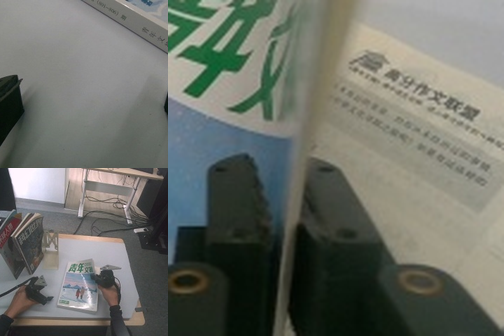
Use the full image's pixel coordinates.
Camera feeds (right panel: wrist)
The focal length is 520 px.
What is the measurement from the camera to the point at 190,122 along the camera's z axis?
19.1 centimetres

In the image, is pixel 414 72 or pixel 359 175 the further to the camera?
pixel 414 72

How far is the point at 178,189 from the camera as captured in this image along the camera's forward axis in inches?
6.88

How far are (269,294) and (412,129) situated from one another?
0.387 ft

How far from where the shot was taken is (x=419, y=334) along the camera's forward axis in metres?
0.063

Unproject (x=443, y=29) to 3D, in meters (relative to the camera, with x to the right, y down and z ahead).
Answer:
(0.041, -0.055, 0.218)

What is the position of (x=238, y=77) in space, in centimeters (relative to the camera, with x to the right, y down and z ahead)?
(-3.9, -3.6, 20.4)

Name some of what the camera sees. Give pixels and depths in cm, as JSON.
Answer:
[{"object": "printed page", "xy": [459, 158], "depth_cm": 18.4}]

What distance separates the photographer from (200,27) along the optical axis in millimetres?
220

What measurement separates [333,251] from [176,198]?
11.0 cm

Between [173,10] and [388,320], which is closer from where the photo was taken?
[388,320]

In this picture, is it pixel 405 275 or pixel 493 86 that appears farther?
pixel 493 86

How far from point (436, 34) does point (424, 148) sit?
5.7 centimetres

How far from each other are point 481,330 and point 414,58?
156 millimetres

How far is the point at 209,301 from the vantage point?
2.54 inches

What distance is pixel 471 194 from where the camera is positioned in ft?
0.578

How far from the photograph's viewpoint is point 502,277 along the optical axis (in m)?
0.161

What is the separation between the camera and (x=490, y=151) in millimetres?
186
